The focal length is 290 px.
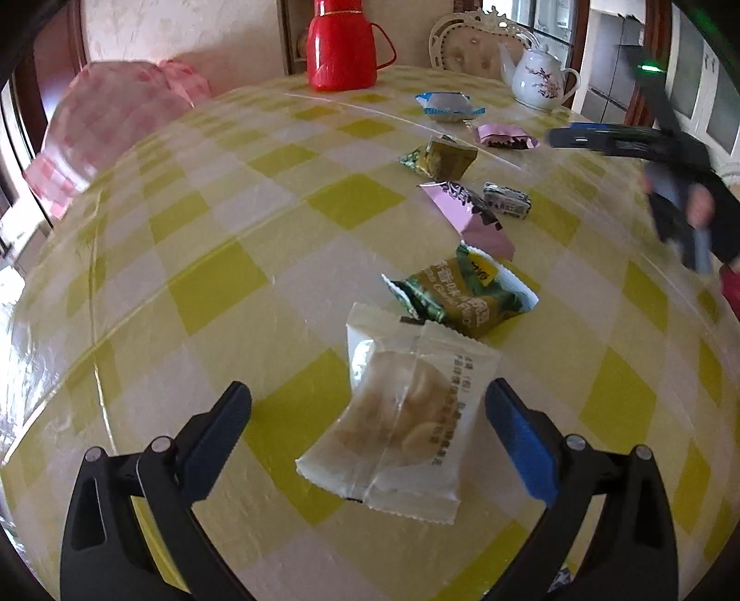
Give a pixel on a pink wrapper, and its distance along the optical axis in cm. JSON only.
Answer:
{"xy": [503, 137], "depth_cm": 25.3}

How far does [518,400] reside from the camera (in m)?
0.089

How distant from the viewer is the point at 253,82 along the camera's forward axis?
0.803 meters

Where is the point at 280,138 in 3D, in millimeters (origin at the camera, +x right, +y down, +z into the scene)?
(-102, -191, 279)

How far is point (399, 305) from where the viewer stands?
141 millimetres

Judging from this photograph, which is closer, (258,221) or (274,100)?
(258,221)

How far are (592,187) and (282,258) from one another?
33.8 cm

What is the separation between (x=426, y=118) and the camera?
0.314 meters

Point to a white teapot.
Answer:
[539, 76]

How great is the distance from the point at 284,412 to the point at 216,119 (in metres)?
0.525

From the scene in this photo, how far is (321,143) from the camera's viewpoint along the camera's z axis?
0.261m

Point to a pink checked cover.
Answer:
[115, 124]

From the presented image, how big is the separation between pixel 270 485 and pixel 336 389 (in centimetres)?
5.0

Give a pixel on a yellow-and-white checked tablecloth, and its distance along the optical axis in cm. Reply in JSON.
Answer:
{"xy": [208, 282], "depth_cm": 15.2}

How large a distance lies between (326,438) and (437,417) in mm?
38

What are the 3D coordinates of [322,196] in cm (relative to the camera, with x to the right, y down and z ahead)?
(-3.5, -8.0, 19.9)

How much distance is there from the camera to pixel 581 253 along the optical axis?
0.548 ft

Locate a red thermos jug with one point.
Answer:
(340,44)

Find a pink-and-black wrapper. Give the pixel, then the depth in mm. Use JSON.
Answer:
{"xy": [467, 213], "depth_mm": 145}

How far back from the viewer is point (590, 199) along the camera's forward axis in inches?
8.51

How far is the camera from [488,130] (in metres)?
0.258

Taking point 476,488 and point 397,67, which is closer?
point 476,488

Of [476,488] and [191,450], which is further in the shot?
[476,488]
